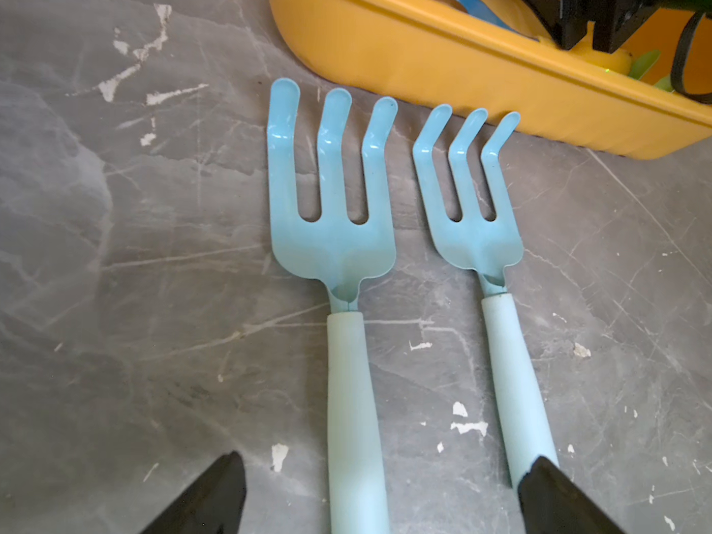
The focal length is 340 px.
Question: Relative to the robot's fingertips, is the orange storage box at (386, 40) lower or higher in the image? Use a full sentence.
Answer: In the image, the orange storage box at (386, 40) appears higher than the robot's fingertips.

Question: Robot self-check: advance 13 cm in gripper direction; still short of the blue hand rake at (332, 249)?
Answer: no

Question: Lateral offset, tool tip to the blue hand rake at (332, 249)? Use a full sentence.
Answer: With respect to the gripper tips, the lateral displacement of the blue hand rake at (332, 249) is 2.3 cm to the left.

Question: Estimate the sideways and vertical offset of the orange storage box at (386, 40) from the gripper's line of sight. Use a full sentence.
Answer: Centering the claw on the orange storage box means moving it 0.4 cm to the right and 11.1 cm up.

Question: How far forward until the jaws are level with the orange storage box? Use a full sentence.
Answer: The approach depth from the fingertips to the orange storage box is about 13.0 cm.

